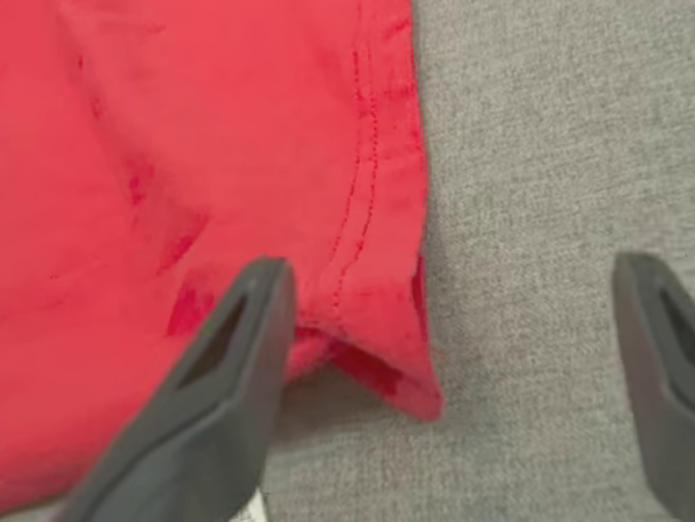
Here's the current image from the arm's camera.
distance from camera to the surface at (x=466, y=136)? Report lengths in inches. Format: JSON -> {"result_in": 7.2}
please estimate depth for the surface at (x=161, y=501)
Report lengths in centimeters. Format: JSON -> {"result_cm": 7.3}
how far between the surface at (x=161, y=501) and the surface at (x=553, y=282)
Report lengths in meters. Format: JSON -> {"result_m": 0.098}
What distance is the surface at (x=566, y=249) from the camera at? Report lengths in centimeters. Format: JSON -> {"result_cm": 15.5}
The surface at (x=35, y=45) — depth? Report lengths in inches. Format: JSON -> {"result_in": 12.1}
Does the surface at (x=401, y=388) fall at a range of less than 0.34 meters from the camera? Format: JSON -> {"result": true}
